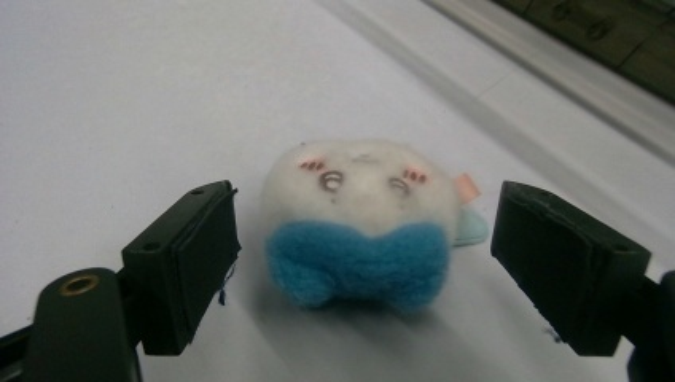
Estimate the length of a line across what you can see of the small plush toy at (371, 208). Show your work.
True size ≈ 5.4 cm
Edge pixels: (367, 299), (375, 139)
Apparent size = √((375 - 367)² + (299 - 139)²) = 160 px
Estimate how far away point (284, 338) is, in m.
0.107
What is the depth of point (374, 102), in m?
0.174
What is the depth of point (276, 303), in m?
0.113
